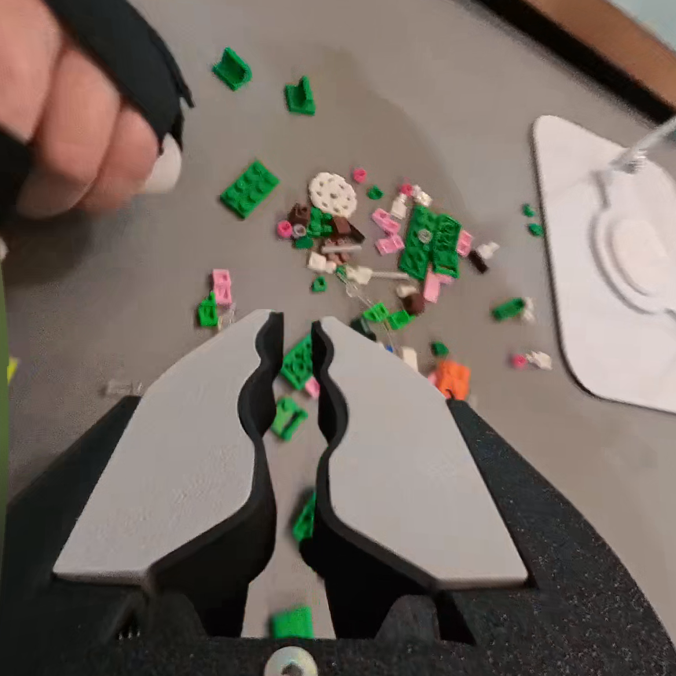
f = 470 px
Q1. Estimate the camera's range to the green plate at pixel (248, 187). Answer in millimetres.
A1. 238 millimetres.

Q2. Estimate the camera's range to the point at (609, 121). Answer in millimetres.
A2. 439 millimetres.

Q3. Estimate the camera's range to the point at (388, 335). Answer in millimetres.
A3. 252 millimetres.

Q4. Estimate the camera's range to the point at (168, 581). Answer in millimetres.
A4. 60 millimetres.

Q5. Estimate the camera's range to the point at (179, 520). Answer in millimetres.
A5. 67 millimetres.

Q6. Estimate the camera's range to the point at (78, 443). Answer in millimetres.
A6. 78 millimetres.

